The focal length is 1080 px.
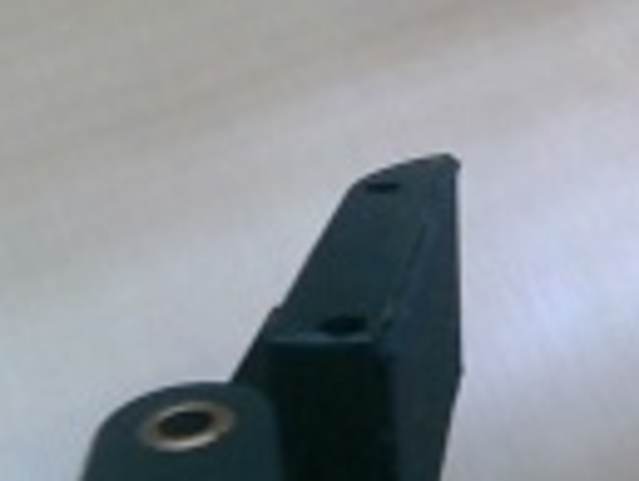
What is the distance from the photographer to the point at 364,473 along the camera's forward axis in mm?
78

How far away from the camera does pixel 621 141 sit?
0.563ft

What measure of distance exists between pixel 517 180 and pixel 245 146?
0.139 ft

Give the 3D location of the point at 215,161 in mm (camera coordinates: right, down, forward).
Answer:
(-15, -12, 169)

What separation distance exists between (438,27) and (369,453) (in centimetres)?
12.1

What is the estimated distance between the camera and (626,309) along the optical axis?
0.15m

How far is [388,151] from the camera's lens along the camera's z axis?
17.1 centimetres

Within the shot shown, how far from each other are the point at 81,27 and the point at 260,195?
0.146ft

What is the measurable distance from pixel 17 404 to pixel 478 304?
0.201 ft

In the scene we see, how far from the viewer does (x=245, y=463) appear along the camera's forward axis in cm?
6.8

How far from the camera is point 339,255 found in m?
0.09

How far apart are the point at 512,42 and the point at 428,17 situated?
1.5 cm

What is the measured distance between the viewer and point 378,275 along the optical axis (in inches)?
3.29

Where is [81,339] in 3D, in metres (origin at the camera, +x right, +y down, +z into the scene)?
(-0.030, 0.013, 0.153)

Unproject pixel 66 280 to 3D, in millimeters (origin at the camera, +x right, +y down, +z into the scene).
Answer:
(-33, 5, 158)

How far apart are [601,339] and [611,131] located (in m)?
0.04

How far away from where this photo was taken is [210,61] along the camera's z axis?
7.11 inches

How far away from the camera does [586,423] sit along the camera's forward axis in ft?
0.47
